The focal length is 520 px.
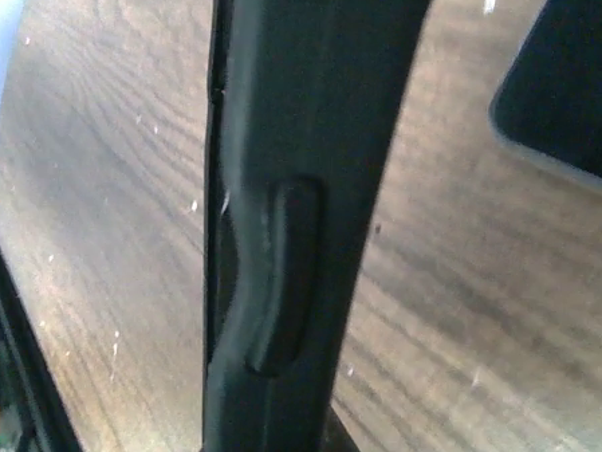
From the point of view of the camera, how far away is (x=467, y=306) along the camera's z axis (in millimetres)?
159

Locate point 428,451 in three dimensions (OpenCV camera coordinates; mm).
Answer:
(40, 70, 163)

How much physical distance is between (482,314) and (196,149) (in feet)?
0.58

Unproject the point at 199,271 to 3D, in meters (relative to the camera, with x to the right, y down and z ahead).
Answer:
(-0.052, 0.023, 0.263)

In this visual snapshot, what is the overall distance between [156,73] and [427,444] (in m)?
0.26

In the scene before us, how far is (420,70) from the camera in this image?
7.15 inches

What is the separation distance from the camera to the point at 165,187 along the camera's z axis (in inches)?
11.66

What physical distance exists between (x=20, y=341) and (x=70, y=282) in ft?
0.41

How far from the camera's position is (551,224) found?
14.5cm

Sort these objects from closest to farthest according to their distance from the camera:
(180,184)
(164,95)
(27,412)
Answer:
(180,184), (164,95), (27,412)

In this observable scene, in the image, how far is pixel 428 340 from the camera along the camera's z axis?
167 mm

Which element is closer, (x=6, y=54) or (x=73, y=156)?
(x=73, y=156)

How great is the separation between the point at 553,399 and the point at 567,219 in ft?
0.16

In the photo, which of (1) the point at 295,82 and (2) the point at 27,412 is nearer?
(1) the point at 295,82

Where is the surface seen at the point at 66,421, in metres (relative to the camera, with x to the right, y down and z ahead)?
(-0.171, 0.143, 0.365)

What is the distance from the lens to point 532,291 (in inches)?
5.77

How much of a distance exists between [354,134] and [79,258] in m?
0.38

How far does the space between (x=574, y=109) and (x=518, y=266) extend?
0.144 feet

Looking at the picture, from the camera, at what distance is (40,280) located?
0.43 meters

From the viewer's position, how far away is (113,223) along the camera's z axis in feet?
1.12

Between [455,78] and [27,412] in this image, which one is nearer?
[455,78]

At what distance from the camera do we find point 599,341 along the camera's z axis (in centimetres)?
13.4

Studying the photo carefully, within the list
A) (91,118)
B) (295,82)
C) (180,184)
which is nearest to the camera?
(295,82)
